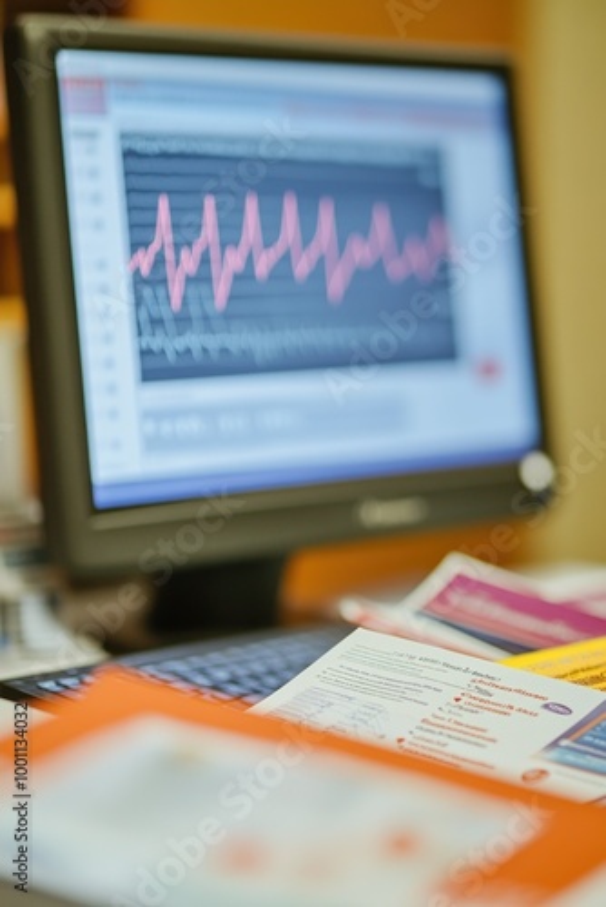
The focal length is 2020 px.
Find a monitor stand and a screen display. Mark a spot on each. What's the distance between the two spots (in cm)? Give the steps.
Monitor stand: at (218, 599), depth: about 142.3 cm
Screen display: at (293, 271), depth: about 137.2 cm
Gap across the image: about 23.3 cm
Depth gap = 142.3 - 137.2 = 5.1 cm
Distance = sqrt(gap across the image^2 + depth gap^2) = sqrt(23.3^2 + 5.1^2) = 23.9 cm
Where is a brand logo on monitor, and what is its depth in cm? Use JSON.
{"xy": [392, 512], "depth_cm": 141.7}
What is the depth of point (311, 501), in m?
1.372
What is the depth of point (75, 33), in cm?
128.5
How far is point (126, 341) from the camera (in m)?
1.286
